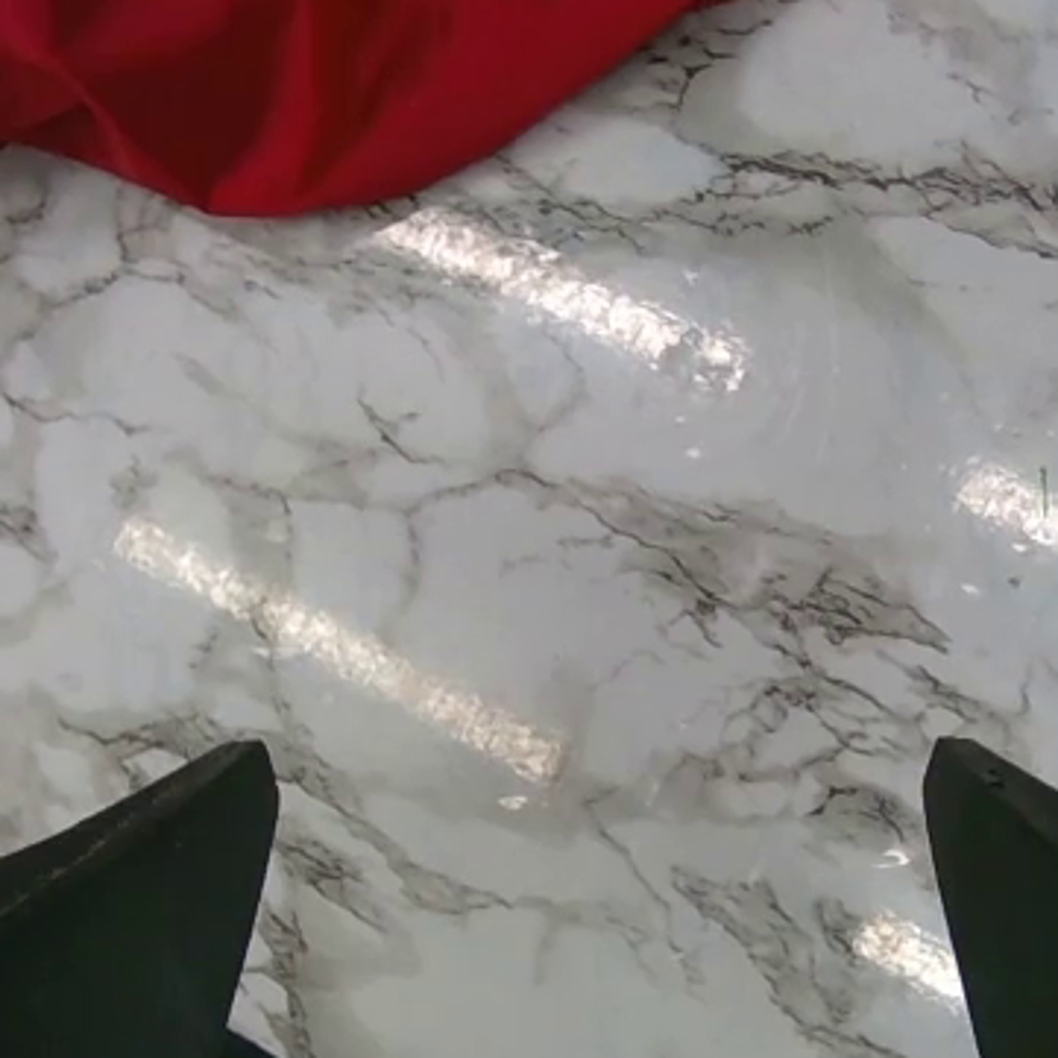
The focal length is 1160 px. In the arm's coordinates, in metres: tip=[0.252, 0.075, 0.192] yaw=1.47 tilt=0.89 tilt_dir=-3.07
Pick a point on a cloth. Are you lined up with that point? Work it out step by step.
Cloth: pixel (253, 60)
Where the gripper would land if it went straight down: (750, 682)
Gap right in the image ~ -0.132 m
Gap up in the image ~ 0.174 m
Image right, in the arm's axes = (cos(yaw), sin(yaw)) = (cos(1.47), sin(1.47)) = (0.101, 0.995)
Image up, in the arm's axes = (-sin(yaw), cos(yaw)) = (-0.995, 0.101)
Move = gap right * image right + gap up * image up = -0.132 * (0.101, 0.995) + 0.174 * (-0.995, 0.101) = (-0.186, -0.114) m
Goal = tip + move = (0.252, 0.075) + (-0.186, -0.114) = (0.066, -0.039) m
Length of the move = sqrt((-0.186)**2 + (-0.114)**2) = 0.218 m
Lined up (within 0.02 m)? 0.218 >= 0.02, so no
